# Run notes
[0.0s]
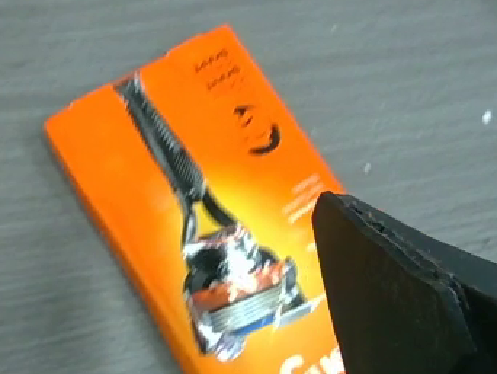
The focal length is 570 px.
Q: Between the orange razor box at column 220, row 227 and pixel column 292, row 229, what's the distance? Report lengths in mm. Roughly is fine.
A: 31 mm
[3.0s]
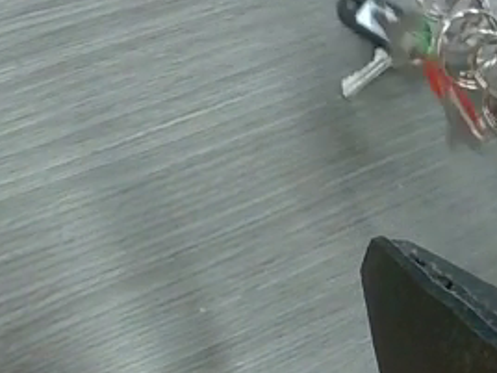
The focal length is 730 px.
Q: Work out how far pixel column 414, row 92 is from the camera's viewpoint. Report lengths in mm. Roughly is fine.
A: 347 mm
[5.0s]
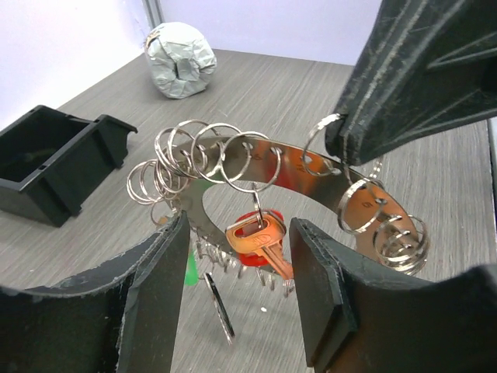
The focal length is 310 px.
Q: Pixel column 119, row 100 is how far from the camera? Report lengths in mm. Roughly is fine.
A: 566 mm
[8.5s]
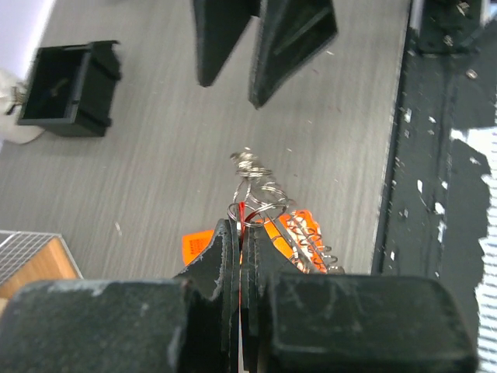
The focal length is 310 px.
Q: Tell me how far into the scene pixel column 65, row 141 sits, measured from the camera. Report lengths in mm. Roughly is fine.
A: 547 mm
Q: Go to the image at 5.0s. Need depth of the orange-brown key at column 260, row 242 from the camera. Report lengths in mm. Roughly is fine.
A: 144 mm
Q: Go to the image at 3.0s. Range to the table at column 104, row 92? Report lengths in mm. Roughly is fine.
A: 315 mm
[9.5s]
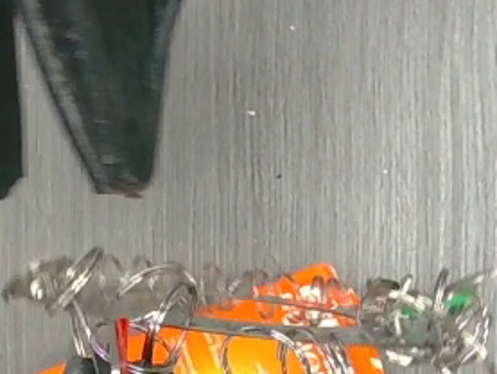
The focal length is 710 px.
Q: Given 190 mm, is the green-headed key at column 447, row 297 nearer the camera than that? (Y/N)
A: N
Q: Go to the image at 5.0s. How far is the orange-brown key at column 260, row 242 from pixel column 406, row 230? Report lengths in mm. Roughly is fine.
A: 63 mm
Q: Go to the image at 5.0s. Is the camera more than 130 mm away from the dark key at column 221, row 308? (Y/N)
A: Y
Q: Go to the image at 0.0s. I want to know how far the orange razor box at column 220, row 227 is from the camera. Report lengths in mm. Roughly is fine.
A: 242 mm
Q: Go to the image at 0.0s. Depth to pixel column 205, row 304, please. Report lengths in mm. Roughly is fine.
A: 234 mm
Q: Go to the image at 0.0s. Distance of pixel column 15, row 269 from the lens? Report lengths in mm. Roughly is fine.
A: 233 mm
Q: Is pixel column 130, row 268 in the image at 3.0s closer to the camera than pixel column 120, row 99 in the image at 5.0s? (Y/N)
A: Y
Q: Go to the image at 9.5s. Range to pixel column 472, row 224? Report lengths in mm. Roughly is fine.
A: 368 mm
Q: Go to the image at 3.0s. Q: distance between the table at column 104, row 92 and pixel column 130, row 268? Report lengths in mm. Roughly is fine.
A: 79 mm
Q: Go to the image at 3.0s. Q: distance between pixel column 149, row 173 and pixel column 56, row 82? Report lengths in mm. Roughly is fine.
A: 58 mm
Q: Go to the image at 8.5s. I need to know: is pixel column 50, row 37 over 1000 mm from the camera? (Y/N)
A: N
